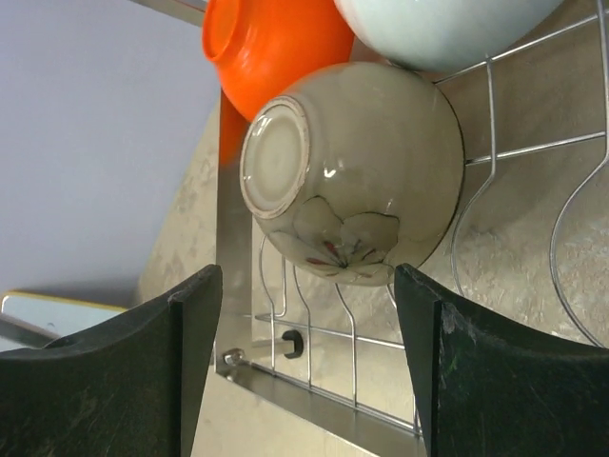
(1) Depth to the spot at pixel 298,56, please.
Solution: approx. 20.2 centimetres
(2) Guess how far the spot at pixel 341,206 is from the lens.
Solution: approx. 14.2 centimetres
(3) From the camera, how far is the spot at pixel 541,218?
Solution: approx. 17.5 centimetres
